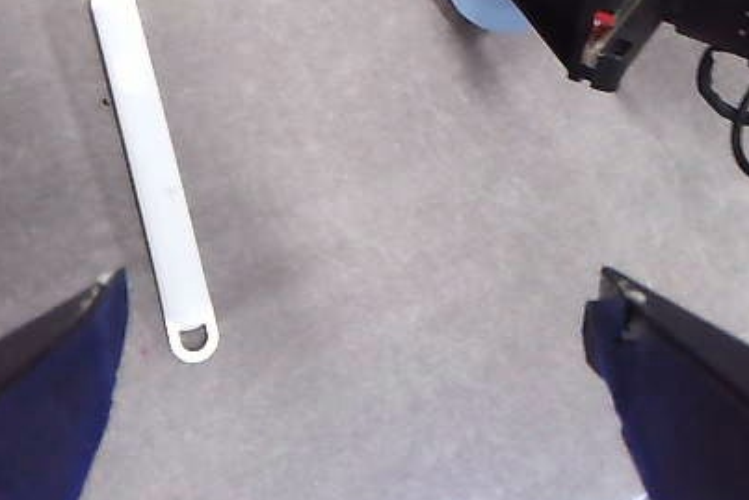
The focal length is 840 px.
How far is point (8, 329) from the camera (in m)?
0.322
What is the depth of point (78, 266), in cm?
34.0
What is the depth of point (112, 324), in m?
0.112
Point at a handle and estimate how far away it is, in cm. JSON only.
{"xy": [158, 192], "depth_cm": 34.5}
